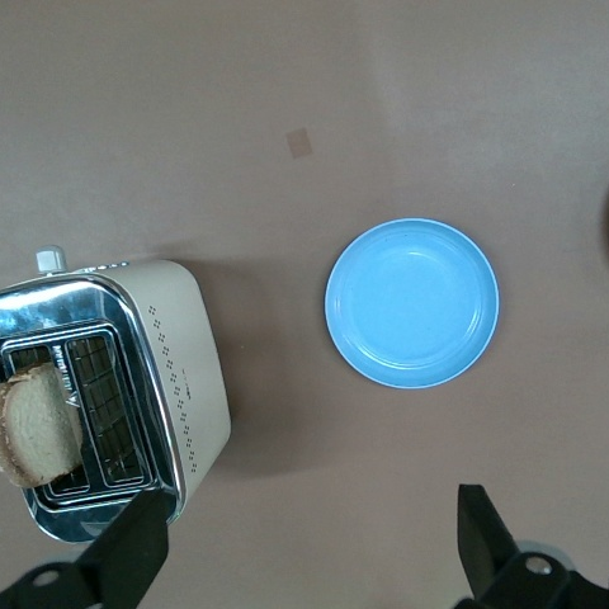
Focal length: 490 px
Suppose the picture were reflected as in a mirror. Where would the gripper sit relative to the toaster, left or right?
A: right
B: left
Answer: B: left
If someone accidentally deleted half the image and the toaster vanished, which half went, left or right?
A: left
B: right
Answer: A: left
